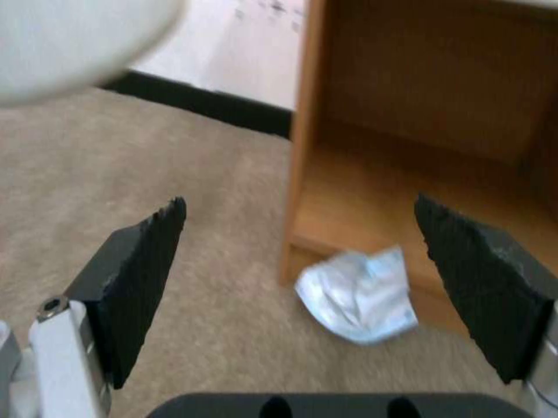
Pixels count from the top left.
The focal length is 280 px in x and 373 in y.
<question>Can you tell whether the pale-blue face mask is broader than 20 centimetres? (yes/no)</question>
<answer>no</answer>
